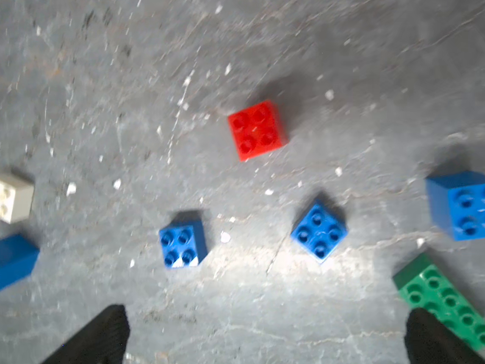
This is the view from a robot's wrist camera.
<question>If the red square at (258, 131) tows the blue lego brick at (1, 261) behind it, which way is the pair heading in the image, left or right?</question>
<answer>Right</answer>
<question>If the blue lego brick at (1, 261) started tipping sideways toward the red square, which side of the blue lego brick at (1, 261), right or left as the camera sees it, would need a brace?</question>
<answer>Right</answer>
